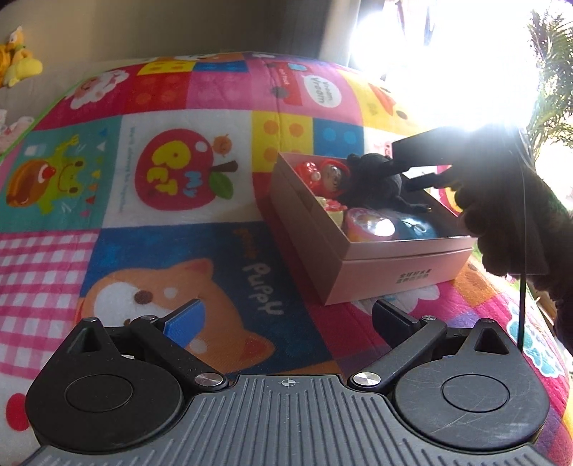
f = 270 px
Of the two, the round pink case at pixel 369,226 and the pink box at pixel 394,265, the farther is the round pink case.
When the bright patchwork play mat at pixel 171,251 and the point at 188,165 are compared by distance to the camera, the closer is the bright patchwork play mat at pixel 171,251.
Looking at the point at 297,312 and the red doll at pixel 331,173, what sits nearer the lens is the point at 297,312.
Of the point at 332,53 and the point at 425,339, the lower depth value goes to the point at 425,339.
